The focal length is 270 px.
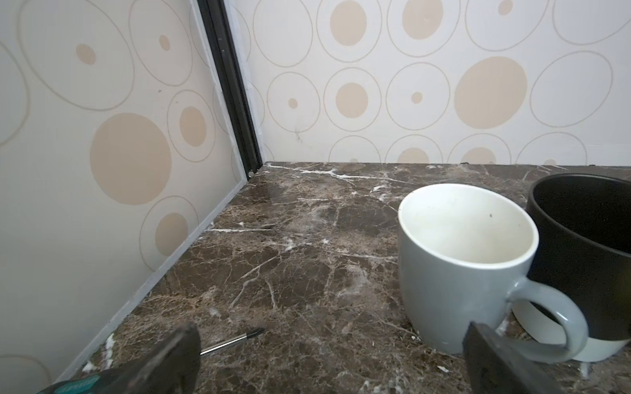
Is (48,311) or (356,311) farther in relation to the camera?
(48,311)

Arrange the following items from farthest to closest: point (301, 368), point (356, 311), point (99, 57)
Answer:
point (99, 57) > point (356, 311) > point (301, 368)

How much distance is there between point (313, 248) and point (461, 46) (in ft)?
1.185

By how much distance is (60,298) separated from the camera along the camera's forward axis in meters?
0.279

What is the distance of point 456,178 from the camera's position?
0.393 meters

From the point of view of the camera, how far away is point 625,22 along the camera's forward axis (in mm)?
320

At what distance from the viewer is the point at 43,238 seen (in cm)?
26.5

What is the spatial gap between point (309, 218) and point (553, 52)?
0.420 meters

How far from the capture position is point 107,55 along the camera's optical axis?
1.016 feet

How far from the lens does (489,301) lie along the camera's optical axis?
14.7 cm

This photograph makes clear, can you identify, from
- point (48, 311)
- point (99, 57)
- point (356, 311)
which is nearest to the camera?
point (356, 311)

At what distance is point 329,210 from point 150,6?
34.4 cm

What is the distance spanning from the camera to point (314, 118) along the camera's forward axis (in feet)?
1.659

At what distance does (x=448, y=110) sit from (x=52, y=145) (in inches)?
20.11

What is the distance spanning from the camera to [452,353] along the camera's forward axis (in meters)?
0.197

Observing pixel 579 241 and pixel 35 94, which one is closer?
pixel 579 241

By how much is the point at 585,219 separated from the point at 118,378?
1.189ft

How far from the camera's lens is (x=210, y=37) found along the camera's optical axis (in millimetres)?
448

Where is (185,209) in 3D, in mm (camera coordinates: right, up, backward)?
(-198, -17, -429)

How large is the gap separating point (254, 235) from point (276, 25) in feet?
1.076

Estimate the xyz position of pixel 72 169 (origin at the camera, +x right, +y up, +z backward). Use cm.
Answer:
(-24.2, 2.6, -28.4)

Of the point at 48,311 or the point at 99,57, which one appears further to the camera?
the point at 99,57

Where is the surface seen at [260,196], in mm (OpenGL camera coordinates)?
(-84, 1, -426)
